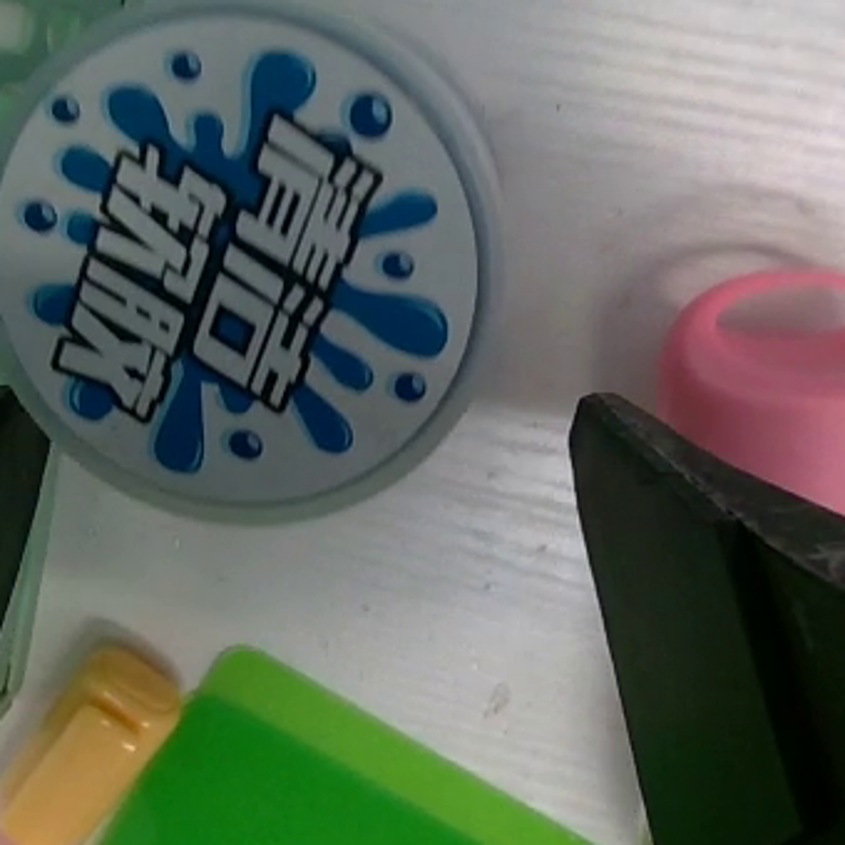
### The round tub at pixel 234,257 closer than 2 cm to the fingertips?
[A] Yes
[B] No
B

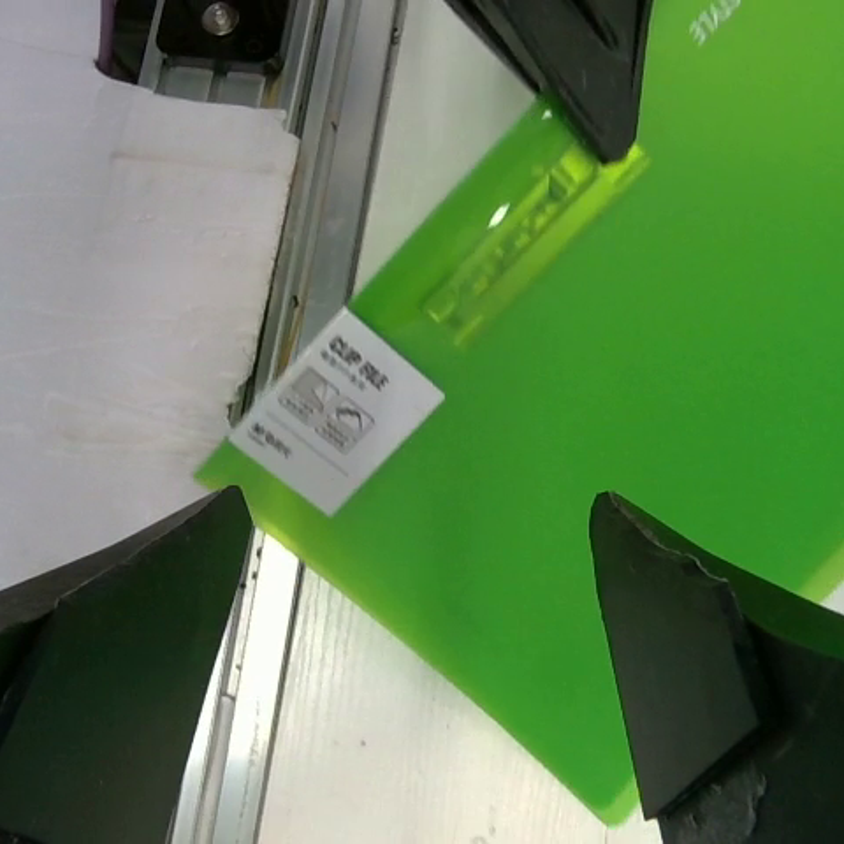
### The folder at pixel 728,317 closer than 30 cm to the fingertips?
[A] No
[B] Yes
B

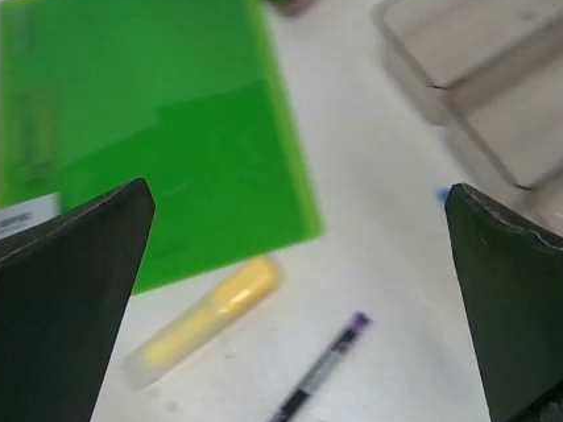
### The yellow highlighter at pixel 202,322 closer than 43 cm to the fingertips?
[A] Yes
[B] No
A

